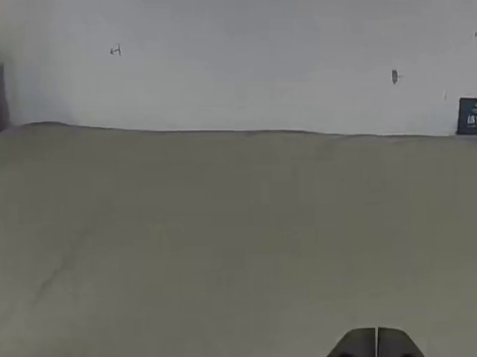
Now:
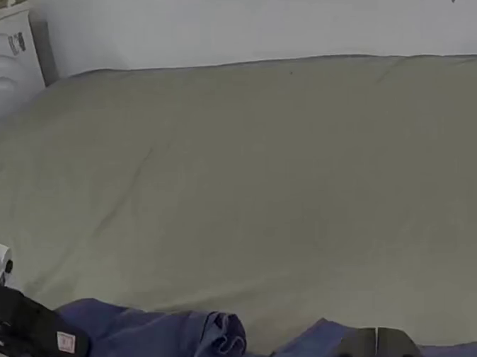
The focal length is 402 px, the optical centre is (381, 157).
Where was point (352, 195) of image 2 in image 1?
[281, 276]
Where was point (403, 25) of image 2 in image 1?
[346, 104]
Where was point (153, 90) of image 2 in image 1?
[99, 150]
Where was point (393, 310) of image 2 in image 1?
out of view
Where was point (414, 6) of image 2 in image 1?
[357, 85]
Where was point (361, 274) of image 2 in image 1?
[284, 354]
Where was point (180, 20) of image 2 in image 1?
[131, 81]
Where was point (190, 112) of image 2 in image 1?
[133, 178]
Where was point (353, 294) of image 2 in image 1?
out of view
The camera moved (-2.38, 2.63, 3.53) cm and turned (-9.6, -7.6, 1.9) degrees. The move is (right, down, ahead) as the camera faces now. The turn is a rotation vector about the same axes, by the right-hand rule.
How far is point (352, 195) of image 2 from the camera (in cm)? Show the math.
Same point in image 1: (281, 276)
Lens distortion: too large to triangulate
Depth ≈ 54.3 cm
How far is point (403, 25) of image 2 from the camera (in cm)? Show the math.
Same point in image 1: (346, 104)
Lens distortion: small
Corrected for the turn = (346, 104) rotated by (9.6, 7.6, -1.9) degrees = (396, 34)
Shift in y = 34 − 25 = 9 px, too small to triangulate
Depth ≈ 122.8 cm
